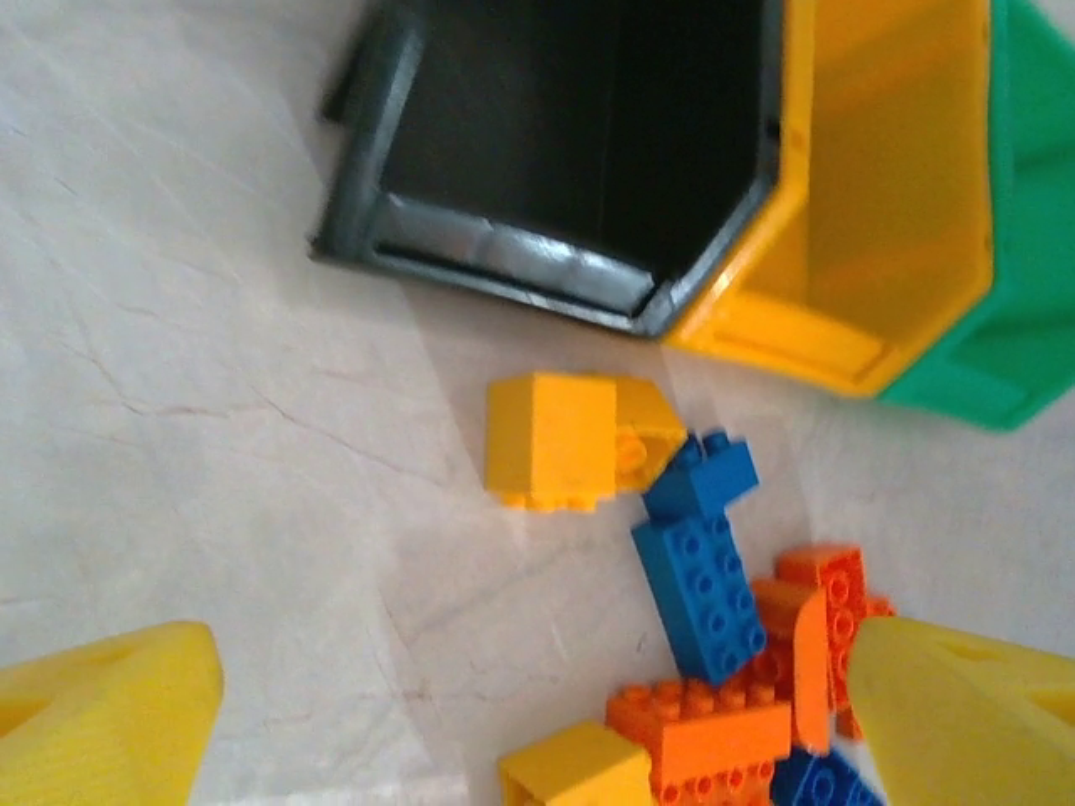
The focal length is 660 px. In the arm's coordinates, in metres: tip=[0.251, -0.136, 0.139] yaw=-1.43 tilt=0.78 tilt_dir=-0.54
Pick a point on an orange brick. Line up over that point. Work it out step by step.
Orange brick: pixel (793, 662)
Where the gripper would land: (314, 569)
Gap right in the image ≈ 0.173 m
Gap up in the image ≈ -0.045 m
Image right, in the arm's axes = (cos(yaw), sin(yaw)) = (cos(-1.43), sin(-1.43)) = (0.140, -0.990)
Image up, in the arm's axes = (-sin(yaw), cos(yaw)) = (0.990, 0.140)
Move = gap right × image right + gap up × image up = 0.173 × (0.140, -0.990) + (-0.045) × (0.990, 0.140) = (-0.020, -0.178) m
Goal = tip + move = (0.251, -0.136) + (-0.020, -0.178) = (0.231, -0.314) m
Length of the move = √((-0.020)² + (-0.178)²) = 0.179 m
Lined up before the move (within 0.02 m)? 0.179 ≥ 0.02, so no
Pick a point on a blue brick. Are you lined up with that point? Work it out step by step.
Blue brick: pixel (689, 554)
Where the gripper would land: (314, 569)
Gap right in the image ≈ 0.126 m
Gap up in the image ≈ -0.002 m
Image right, in the arm's axes = (cos(yaw), sin(yaw)) = (cos(-1.43), sin(-1.43)) = (0.140, -0.990)
Image up, in the arm's axes = (-sin(yaw), cos(yaw)) = (0.990, 0.140)
Move = gap right × image right + gap up × image up = 0.126 × (0.140, -0.990) + (-0.002) × (0.990, 0.140) = (0.016, -0.125) m
Goal = tip + move = (0.251, -0.136) + (0.016, -0.125) = (0.267, -0.261) m
Length of the move = √(0.016² + (-0.125)²) = 0.126 m
Lined up (within 0.02 m)? 0.126 ≥ 0.02, so no
